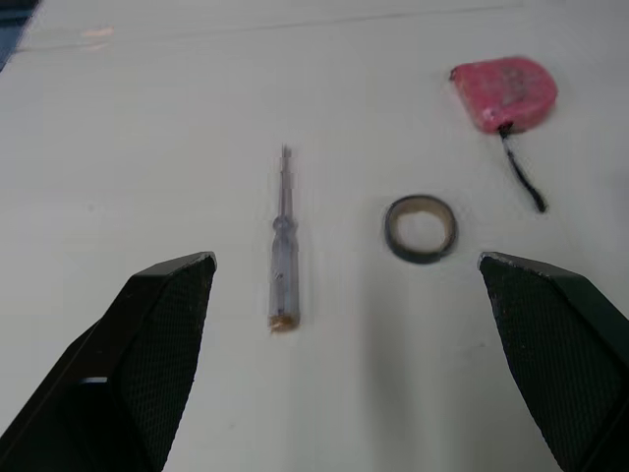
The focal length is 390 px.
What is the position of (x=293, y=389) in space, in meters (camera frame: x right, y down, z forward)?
(-0.011, 0.079, 0.197)

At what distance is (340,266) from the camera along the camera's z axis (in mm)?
228

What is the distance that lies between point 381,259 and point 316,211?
5.1cm

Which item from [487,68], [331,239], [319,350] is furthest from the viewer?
[487,68]

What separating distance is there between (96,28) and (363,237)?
14.08 inches

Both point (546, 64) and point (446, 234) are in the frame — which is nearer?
point (446, 234)

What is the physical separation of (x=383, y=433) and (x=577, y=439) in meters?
0.133

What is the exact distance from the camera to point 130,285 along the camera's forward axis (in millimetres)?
72

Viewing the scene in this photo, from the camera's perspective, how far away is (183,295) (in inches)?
3.14

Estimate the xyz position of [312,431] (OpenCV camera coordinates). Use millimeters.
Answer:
(-2, 95, 187)

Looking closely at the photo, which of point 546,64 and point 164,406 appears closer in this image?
point 164,406

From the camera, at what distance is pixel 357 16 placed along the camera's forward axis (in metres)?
0.344

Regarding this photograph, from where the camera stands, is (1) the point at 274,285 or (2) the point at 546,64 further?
(2) the point at 546,64

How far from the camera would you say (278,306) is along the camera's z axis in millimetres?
218

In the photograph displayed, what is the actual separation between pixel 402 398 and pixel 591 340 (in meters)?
0.142

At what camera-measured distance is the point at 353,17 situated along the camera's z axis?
0.345 meters

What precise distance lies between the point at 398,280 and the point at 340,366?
0.188 ft

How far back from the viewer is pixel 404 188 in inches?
9.75

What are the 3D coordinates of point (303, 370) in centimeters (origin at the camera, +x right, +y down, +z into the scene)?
(-0.7, 7.1, 20.2)

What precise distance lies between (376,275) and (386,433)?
0.267 ft

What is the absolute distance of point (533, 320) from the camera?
0.258 ft

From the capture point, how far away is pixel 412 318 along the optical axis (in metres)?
0.209

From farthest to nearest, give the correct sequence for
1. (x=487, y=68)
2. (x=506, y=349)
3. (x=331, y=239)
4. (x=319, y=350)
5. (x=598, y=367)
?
(x=487, y=68) → (x=331, y=239) → (x=319, y=350) → (x=506, y=349) → (x=598, y=367)
